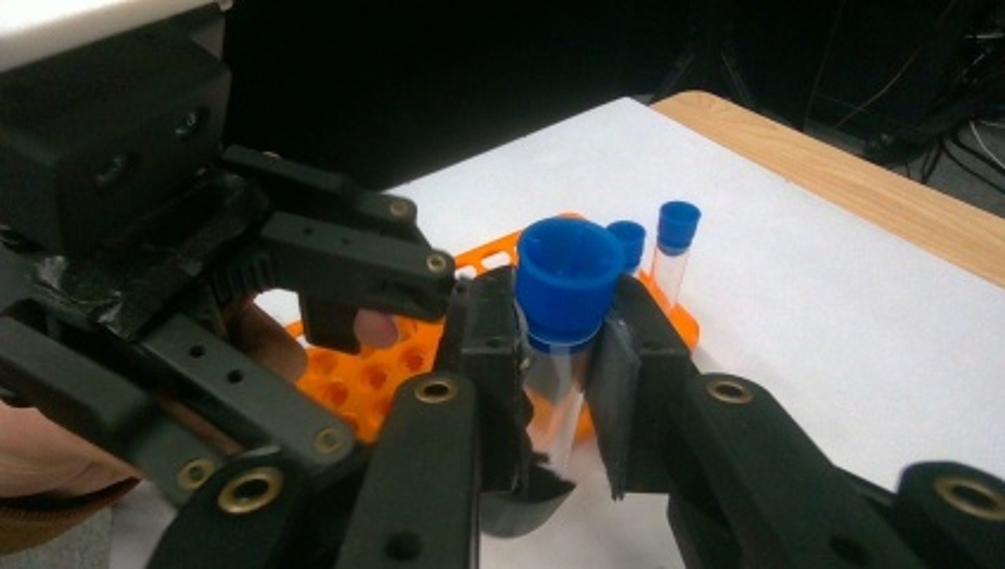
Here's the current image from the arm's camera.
### Does the blue-capped test tube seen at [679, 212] fail to be farther from the lens than the blue cap seen at [570, 264]?
A. no
B. yes
A

### If x were measured rightward from the left edge, which of the blue-capped test tube and the image centre would have the higher x, the object or the centre?
A. the centre
B. the object
B

### Which way, right or left, should you tell someone standing behind the camera and facing the same way to turn so the blue-capped test tube is straight ahead?
A. left
B. right
B

### A rangefinder aimed at the blue-capped test tube accidentally measured the blue cap seen at [570, 264] instead. Is the resulting reading for the blue-capped test tube too low or too high?
A. too high
B. too low
B

